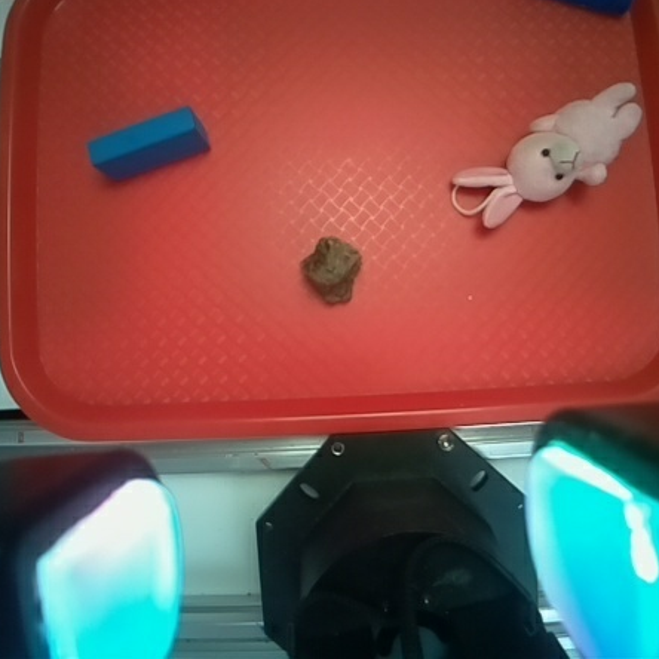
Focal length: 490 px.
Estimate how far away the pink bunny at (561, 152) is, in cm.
27.0
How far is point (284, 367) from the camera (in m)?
0.280
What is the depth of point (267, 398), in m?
0.279
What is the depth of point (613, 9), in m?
0.293
